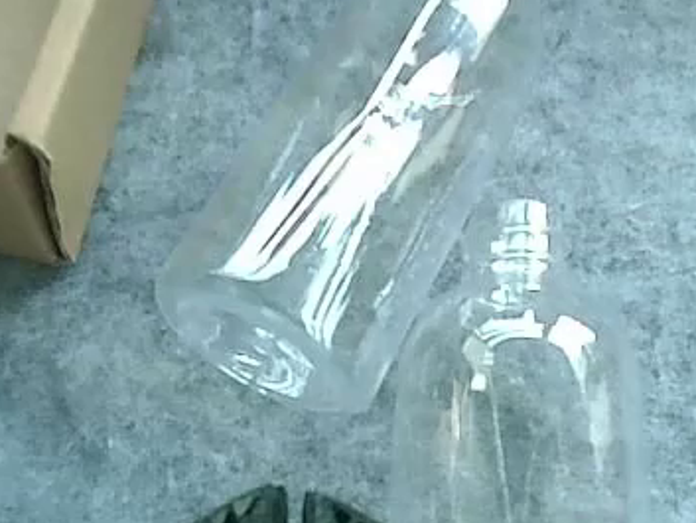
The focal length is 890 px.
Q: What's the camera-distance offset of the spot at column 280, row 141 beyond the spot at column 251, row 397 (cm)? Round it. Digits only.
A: 3
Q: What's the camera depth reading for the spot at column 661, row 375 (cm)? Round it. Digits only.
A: 18
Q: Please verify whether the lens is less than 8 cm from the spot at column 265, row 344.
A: Nope.
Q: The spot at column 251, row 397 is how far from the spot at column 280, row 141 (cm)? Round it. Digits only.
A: 6
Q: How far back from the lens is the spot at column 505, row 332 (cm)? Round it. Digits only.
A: 18
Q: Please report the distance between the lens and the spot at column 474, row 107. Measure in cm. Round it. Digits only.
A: 21
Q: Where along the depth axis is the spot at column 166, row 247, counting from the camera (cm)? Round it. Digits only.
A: 18
